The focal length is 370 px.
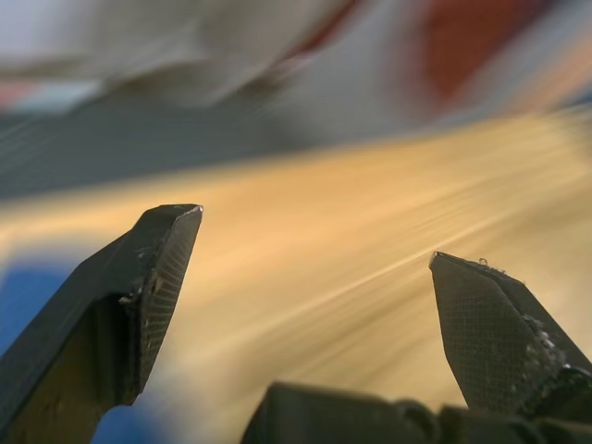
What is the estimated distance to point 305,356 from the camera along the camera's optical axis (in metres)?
0.201

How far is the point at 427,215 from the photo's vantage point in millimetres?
286

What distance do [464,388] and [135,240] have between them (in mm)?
80

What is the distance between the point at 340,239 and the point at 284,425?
0.681ft

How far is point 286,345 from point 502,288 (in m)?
0.146

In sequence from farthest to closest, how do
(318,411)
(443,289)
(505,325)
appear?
1. (443,289)
2. (505,325)
3. (318,411)

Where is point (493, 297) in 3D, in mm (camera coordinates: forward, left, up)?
(77, -43, -16)

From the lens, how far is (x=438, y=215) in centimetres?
29.0

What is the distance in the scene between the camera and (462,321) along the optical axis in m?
0.089

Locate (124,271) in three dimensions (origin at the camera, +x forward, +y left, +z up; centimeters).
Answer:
(6.5, 3.0, -0.9)

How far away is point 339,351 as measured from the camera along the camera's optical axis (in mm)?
207

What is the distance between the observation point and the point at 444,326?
0.098m

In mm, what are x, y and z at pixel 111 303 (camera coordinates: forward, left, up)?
(61, 31, -14)

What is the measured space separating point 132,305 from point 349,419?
0.127 feet

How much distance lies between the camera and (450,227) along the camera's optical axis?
28.6 centimetres

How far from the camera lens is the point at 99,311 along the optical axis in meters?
0.060

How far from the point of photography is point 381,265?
24.8 cm

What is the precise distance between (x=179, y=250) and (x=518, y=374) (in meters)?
0.073

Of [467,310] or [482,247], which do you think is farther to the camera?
[482,247]

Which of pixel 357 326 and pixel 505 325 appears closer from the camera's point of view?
pixel 505 325

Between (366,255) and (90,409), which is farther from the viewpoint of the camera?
(366,255)

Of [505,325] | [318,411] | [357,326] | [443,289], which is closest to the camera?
[318,411]

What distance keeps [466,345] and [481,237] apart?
229 millimetres
